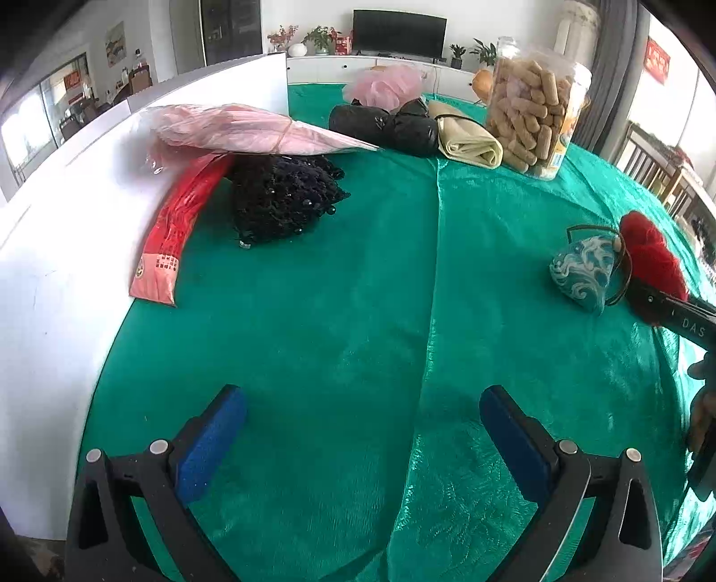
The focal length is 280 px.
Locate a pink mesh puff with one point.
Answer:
(389, 85)

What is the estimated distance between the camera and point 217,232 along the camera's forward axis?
163 mm

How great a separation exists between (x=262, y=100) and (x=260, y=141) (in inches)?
6.78

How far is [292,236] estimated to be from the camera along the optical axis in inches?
6.33

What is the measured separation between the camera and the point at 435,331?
128 millimetres

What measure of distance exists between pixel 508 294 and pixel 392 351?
78 millimetres

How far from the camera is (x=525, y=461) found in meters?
0.065

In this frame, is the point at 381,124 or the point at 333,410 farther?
the point at 381,124

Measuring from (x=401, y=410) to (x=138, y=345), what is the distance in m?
0.142

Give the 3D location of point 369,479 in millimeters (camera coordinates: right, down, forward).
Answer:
(3, 66, 91)

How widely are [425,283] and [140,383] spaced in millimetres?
162

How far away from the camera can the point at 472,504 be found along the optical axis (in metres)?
0.084

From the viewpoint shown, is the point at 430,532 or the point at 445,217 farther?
the point at 445,217

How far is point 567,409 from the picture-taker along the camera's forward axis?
105 mm

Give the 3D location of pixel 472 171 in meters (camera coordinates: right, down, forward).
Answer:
(0.103, -0.127, 0.219)

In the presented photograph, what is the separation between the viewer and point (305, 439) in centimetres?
9.9

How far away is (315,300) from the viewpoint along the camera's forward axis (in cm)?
13.6
